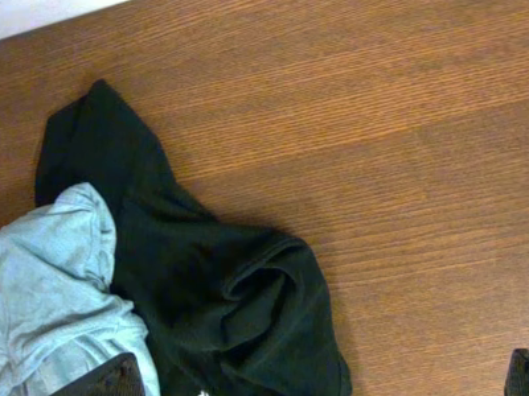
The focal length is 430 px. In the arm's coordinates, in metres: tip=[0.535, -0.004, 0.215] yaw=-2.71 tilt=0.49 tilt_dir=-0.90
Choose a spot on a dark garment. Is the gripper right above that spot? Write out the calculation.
Dark garment: at (222, 281)
Where the gripper would land: (363, 275)
Gap right in the picture ≈ -0.093 m
Gap up in the picture ≈ -0.003 m
Picture right, in the arm's axes = (cos(yaw), sin(yaw)) = (cos(-2.71), sin(-2.71)) = (-0.908, -0.418)
Picture up, in the arm's axes = (-sin(yaw), cos(yaw)) = (0.418, -0.908)
Move = gap right × picture right + gap up × picture up = -0.093 × (-0.908, -0.418) + (-0.003) × (0.418, -0.908) = (0.083, 0.042) m
Target = tip + move = (0.535, -0.004) + (0.083, 0.042) = (0.618, 0.038) m
Distance to move = √(0.083² + 0.042²) = 0.093 m
Lined up (within 0.02 m)? 0.093 ≥ 0.02, so no
